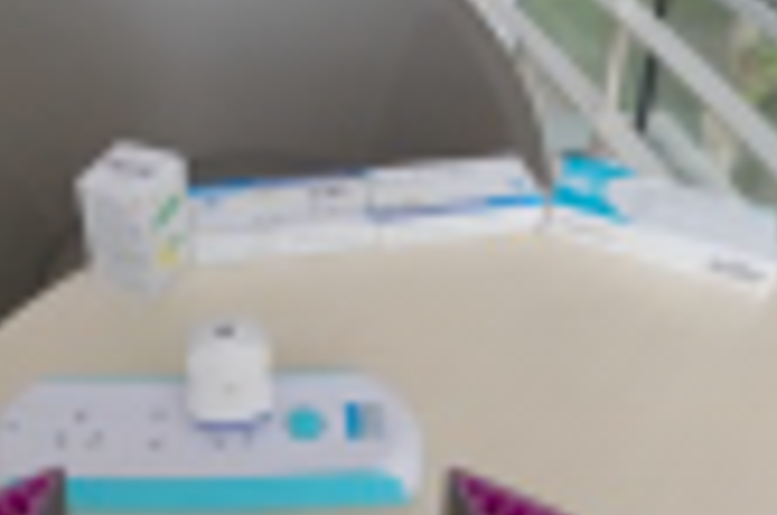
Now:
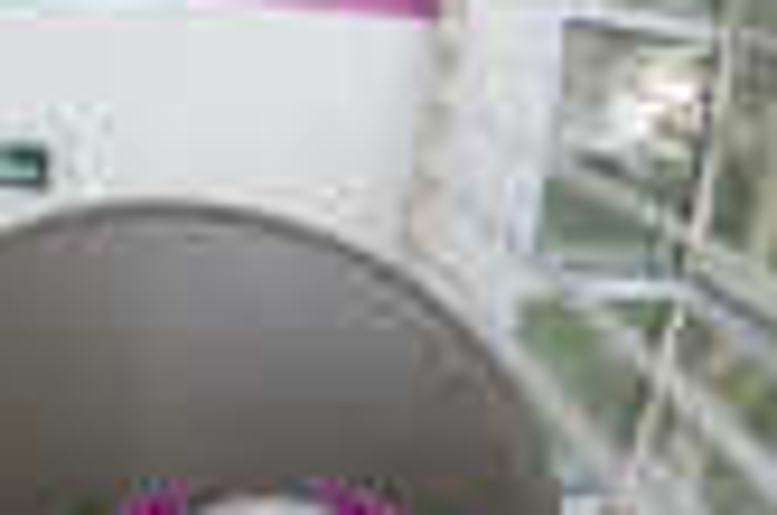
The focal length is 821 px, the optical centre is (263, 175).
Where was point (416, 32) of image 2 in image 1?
out of view
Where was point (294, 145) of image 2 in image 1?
out of view
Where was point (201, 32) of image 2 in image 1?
out of view
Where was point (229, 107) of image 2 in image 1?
out of view
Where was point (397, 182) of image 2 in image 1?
out of view
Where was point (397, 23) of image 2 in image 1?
out of view
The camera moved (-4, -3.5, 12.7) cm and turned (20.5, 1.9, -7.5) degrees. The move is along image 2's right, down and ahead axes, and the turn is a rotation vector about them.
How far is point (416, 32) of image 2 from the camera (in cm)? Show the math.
Same point in image 1: out of view, so can't triangulate
Estimated depth ≈ 212.9 cm
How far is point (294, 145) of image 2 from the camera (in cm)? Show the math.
Same point in image 1: out of view, so can't triangulate
Estimated depth ≈ 218.2 cm
